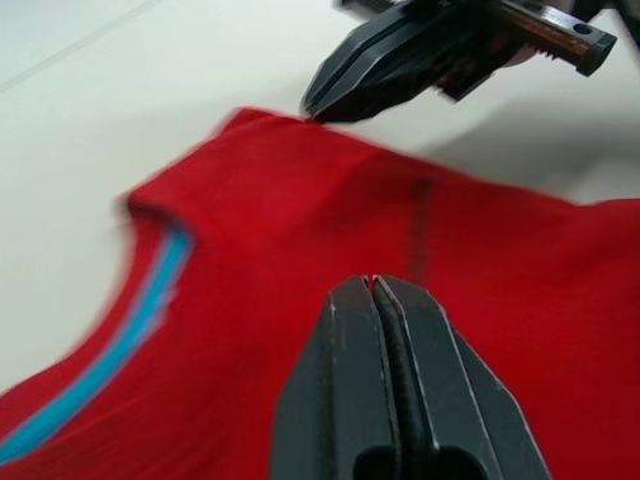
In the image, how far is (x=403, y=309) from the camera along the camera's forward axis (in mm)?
75

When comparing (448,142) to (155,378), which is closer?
(155,378)

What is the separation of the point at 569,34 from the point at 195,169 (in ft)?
0.513

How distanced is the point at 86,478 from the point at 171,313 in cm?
5.9

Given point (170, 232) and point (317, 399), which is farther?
point (170, 232)

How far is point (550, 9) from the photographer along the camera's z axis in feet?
0.578

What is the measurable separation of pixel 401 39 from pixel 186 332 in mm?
126

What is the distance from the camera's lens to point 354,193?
0.696ft

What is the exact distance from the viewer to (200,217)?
202 millimetres

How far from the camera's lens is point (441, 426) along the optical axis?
0.058m

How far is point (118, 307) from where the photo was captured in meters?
0.175

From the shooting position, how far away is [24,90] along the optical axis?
12.10 inches

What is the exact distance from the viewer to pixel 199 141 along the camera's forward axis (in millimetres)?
263

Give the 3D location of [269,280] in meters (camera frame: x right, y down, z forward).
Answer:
(-0.018, 0.015, 0.179)

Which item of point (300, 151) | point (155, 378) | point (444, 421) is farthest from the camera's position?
point (300, 151)

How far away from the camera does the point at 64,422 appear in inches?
5.48

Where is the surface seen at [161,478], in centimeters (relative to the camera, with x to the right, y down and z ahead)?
(-4.1, 6.2, 12.7)

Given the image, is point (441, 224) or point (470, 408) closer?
point (470, 408)

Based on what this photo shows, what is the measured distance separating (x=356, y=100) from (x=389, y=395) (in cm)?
13.3

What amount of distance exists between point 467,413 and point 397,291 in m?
0.025

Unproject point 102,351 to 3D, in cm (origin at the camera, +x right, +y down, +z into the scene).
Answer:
(-7.1, 3.6, 16.0)

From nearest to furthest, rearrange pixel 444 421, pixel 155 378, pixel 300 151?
pixel 444 421 → pixel 155 378 → pixel 300 151

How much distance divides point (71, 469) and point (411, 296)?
4.21 inches
